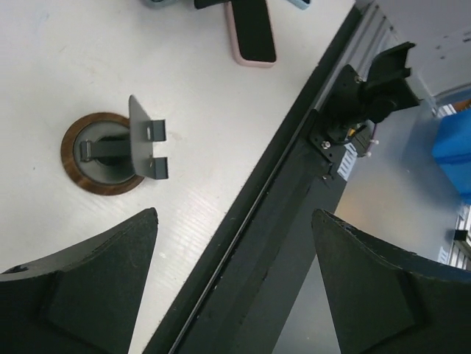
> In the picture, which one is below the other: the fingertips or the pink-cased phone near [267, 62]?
The fingertips
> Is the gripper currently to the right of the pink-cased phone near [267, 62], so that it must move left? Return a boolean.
False
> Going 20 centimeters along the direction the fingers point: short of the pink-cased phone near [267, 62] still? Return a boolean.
True
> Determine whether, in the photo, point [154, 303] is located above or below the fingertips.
Below
